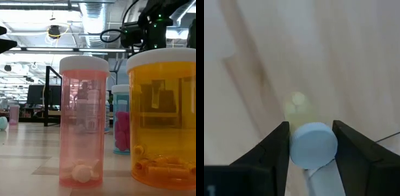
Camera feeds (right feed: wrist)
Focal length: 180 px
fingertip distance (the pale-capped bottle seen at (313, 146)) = 0.8 inches
